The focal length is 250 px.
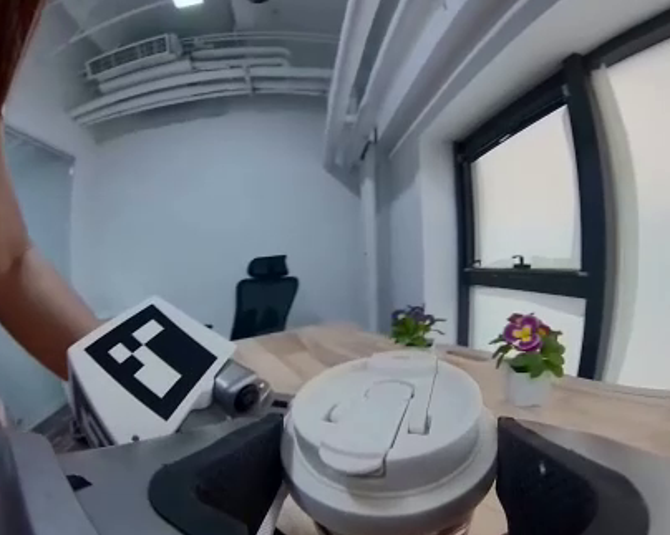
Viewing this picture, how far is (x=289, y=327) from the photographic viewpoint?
248.3 cm

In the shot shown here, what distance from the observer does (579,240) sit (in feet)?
2.294

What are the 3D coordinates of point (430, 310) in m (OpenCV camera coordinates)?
(0.601, 0.269, 1.485)

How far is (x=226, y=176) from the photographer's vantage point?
247.4cm

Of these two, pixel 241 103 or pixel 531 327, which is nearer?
pixel 531 327

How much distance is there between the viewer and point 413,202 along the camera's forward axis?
1.635m

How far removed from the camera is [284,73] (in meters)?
2.096

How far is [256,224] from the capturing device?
8.145 feet

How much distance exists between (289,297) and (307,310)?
72.1 cm

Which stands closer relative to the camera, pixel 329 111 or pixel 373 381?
pixel 373 381

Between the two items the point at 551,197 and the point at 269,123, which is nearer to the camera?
the point at 551,197

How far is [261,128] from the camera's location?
2512mm

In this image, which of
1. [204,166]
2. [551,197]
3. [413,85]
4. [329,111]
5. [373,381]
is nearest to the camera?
[373,381]

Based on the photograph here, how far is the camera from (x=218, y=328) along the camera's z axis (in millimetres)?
2410

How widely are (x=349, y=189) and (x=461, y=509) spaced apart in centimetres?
267.4

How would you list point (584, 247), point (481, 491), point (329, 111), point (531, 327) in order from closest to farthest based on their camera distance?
point (481, 491)
point (531, 327)
point (584, 247)
point (329, 111)

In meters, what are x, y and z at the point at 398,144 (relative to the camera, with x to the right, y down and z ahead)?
(0.482, -1.000, 1.897)

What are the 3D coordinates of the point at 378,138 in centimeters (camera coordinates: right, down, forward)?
(33.6, -109.2, 199.0)

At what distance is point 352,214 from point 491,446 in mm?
2583

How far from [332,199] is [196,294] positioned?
1643mm

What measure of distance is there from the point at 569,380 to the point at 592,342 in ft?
1.571

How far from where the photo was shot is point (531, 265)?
0.978m

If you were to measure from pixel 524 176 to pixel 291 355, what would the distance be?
1285 mm
